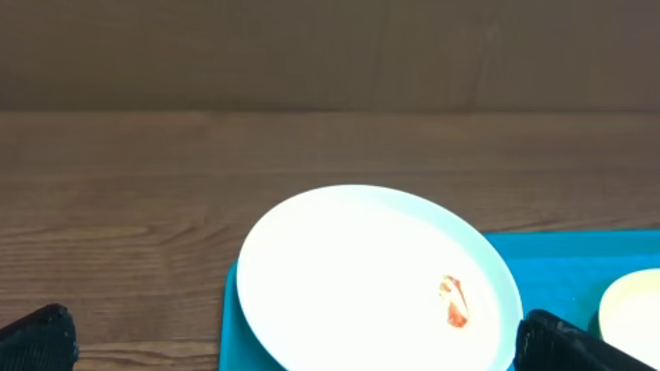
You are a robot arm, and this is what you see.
1. Which way along the left-right axis of the frame is the turquoise tray seen at 566,264 from the hand?
Right
2. The turquoise tray seen at 566,264 is the destination. Which way should the white plate seen at 353,251 be pushed: left or right?
Right
